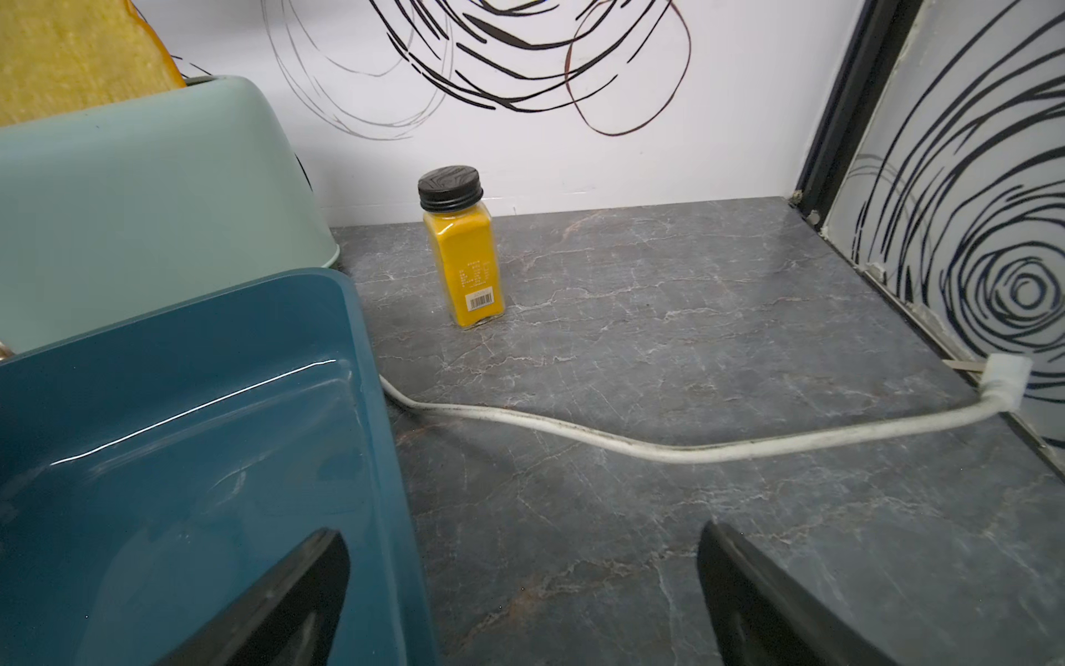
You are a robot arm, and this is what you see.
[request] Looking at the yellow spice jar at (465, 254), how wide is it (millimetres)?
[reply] Around 43 mm.
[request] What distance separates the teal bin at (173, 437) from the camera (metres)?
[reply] Around 0.247 m.
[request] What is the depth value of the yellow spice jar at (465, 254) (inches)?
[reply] Around 10.4 in.
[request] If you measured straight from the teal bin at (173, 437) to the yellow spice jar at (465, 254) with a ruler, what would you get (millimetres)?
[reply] Around 224 mm.
